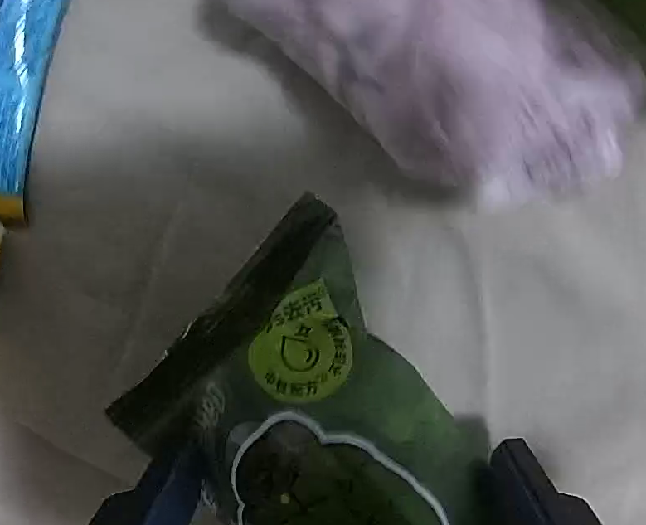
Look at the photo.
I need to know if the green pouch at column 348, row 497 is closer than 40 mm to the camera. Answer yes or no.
No.

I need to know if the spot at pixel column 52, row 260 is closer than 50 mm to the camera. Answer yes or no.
No.

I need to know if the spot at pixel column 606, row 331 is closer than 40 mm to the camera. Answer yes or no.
No.

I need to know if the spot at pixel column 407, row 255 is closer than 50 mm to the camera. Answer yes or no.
No.

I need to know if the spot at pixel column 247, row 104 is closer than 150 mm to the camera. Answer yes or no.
Yes.

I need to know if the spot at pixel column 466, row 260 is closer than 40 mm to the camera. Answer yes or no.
No.

